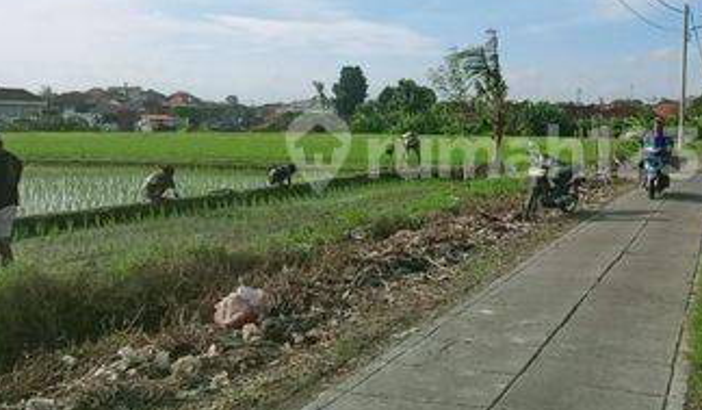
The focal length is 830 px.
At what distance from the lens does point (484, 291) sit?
805cm

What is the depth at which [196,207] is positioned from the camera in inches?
684

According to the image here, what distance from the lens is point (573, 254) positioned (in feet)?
32.7

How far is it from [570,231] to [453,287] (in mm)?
4286

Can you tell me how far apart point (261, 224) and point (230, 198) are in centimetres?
414

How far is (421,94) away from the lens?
4561 cm

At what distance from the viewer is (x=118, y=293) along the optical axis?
7.93 meters

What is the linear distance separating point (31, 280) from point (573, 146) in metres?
22.2

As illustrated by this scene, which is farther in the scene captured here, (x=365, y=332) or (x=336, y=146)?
(x=336, y=146)

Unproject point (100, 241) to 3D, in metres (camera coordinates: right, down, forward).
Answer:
(-3.56, 0.51, 13.00)

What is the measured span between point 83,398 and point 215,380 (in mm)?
781

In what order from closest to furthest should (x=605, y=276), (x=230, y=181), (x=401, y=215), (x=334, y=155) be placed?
1. (x=605, y=276)
2. (x=401, y=215)
3. (x=230, y=181)
4. (x=334, y=155)

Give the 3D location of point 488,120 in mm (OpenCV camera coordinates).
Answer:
(4244, -2587, 25173)

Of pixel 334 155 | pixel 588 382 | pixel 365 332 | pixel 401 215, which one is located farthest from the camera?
pixel 334 155

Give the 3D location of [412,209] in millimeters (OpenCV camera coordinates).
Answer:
(1051, 71, 13828)

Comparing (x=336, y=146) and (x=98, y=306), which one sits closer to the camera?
(x=98, y=306)

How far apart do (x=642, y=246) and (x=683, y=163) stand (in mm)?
16924

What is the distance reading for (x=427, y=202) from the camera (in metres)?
15.0

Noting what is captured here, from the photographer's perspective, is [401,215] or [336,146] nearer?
[401,215]

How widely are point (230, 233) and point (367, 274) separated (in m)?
4.64

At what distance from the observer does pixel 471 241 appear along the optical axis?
11.1 meters

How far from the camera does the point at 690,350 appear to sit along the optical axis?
588cm

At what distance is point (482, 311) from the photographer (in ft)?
23.8
